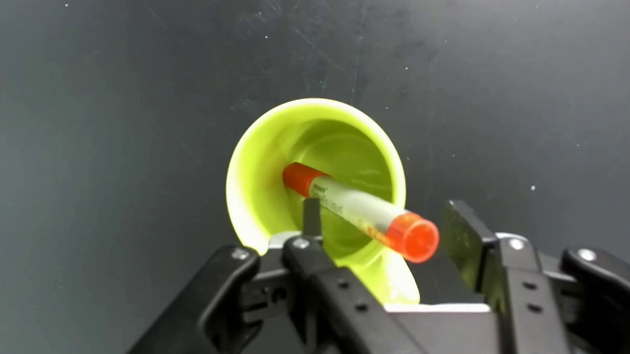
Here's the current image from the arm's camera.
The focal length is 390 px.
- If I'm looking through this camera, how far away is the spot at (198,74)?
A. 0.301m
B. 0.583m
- A
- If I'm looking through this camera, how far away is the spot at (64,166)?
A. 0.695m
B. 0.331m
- B
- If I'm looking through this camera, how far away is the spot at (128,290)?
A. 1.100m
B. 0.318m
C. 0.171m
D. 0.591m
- B
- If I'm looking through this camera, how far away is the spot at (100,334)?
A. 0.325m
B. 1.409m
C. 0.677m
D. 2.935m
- A
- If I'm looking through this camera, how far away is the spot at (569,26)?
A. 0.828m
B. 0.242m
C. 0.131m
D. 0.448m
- B
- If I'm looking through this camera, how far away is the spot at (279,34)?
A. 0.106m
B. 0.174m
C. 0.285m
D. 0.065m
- C
